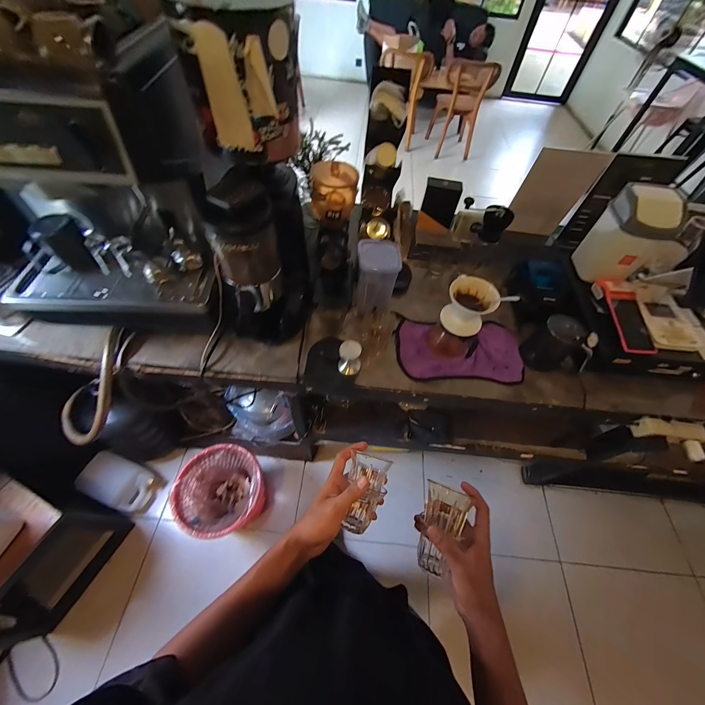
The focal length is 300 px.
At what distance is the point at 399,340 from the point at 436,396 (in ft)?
1.455

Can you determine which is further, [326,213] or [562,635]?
[562,635]

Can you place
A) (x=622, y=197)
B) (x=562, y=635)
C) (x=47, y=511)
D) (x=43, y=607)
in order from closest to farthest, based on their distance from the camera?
(x=622, y=197) < (x=47, y=511) < (x=43, y=607) < (x=562, y=635)

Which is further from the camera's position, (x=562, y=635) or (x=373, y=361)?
(x=562, y=635)

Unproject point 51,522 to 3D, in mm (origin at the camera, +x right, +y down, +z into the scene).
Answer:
(-939, 531, 938)

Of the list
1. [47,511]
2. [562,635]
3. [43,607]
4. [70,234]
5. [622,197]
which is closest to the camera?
[70,234]

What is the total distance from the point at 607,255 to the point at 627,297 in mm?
121

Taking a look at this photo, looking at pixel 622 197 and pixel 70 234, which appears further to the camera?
pixel 622 197

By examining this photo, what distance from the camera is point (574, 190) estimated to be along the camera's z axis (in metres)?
0.991

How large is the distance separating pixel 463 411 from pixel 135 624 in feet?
4.804

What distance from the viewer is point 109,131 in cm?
40.1

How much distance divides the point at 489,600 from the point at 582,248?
35.30 inches

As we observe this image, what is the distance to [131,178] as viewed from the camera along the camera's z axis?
445 mm

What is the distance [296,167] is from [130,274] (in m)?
0.579

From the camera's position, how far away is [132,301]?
0.661 metres

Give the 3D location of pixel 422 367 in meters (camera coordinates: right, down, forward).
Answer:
(0.182, 0.039, 0.781)

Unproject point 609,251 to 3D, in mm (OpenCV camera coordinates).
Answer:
(657, -257, 769)

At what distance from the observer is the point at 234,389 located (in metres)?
1.281

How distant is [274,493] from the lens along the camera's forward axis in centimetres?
142.8

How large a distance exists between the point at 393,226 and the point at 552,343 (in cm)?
57.4

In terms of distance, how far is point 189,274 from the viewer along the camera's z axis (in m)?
0.666

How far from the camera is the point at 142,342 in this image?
0.774 metres

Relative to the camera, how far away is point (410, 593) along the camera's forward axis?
1.292m
